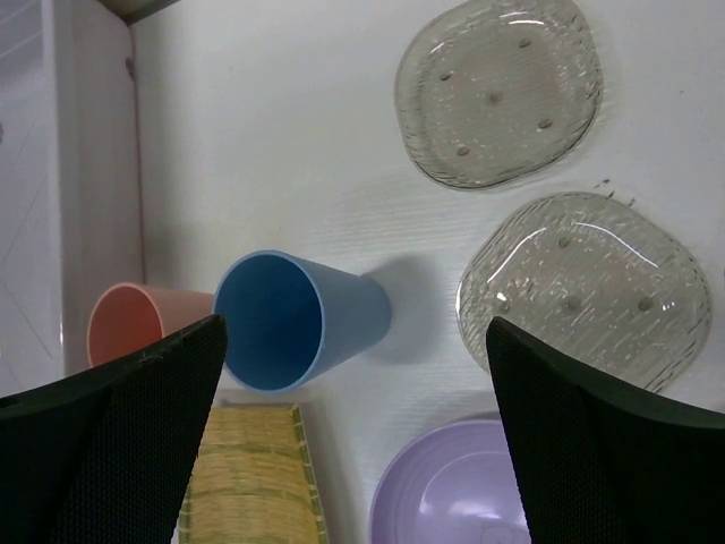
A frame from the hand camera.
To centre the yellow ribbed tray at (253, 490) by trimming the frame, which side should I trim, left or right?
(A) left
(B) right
B

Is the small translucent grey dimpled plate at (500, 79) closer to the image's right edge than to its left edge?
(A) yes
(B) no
A

